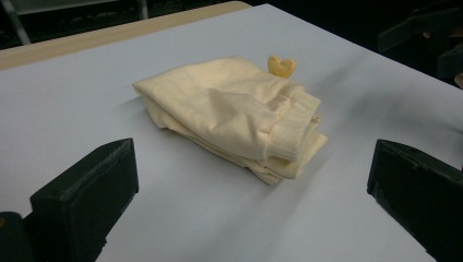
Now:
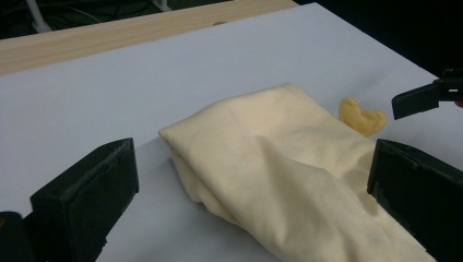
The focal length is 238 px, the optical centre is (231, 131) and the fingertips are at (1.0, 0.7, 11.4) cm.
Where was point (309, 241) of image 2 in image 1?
[227, 124]
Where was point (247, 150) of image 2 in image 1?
[197, 93]
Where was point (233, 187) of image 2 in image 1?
[182, 107]
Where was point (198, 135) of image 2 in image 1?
[159, 83]
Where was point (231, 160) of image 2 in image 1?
[184, 96]
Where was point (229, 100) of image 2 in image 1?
[185, 66]
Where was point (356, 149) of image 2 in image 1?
[275, 85]
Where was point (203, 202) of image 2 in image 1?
[166, 125]
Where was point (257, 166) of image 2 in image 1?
[203, 101]
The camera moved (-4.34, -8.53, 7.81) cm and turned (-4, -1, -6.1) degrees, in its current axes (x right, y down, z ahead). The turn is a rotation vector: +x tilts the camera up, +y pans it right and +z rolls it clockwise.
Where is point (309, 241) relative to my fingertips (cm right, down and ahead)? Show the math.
Same point in image 1: (227, 124)
Lens distortion: small
With the camera's turn undone = (227, 124) rotated by (4, 1, 6.1) degrees = (233, 107)
Disparity in y = 107 - 241 = -134 px
Pixels from centre = 107 - 131 = -24 px
Depth = (focal length · move down - pixels from centre · move ahead) / disparity = (238 · (-8.53) - (-24) · 7.81) / (-134) = (-2030.14 - (-187.44)) / (-134) = -1842.7 / (-134) = 13.8 cm
Right of the camera = (x - centre x) · depth / focal length = (309 - 231) · 13.8 / 238 = 4.5 cm
Down from the camera = (y - centre y) · depth / focal length = (241 - 131) · 13.8 / 238 = 6.4 cm
From the fingertips = (right, down, depth) - fingertips = (4.5, 6.4, 13.8) - (1.0, 0.7, 11.4) = (3.5, 5.7, 2.4) cm
Would the fingertips close on that exact spot? no
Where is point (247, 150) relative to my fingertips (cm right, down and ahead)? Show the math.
Same point in image 1: (197, 93)
Lens distortion: small
With the camera's turn undone = (197, 93) rotated by (4, 1, 6.1) degrees = (206, 73)
Disparity in y = 73 - 150 = -77 px
Pixels from centre = 73 - 131 = -58 px
Depth = (focal length · move down - pixels from centre · move ahead) / disparity = (238 · (-8.53) - (-58) · 7.81) / (-77) = (-2030.14 - (-452.98)) / (-77) = -1577.16 / (-77) = 20.5 cm
Right of the camera = (x - centre x) · depth / focal length = (247 - 231) · 20.5 / 238 = 1.4 cm
Down from the camera = (y - centre y) · depth / focal length = (150 - 131) · 20.5 / 238 = 1.6 cm
From the fingertips = (right, down, depth) - fingertips = (1.4, 1.6, 20.5) - (1.0, 0.7, 11.4) = (0.4, 0.9, 9.1) cm
Would the fingertips close on that exact spot? no
